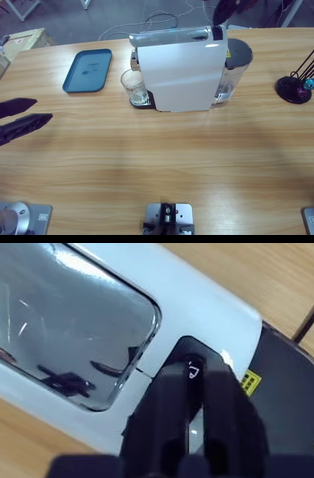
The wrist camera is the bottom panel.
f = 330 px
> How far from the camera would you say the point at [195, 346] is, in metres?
Approximately 0.126 metres.
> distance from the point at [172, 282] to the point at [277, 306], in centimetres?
Approximately 23.9 centimetres.
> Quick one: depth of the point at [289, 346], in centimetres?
Approximately 17.5 centimetres.
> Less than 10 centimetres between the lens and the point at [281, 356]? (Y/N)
N.
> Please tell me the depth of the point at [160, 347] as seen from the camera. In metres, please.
Approximately 0.125 metres.
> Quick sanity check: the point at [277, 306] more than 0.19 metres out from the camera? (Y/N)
Y.
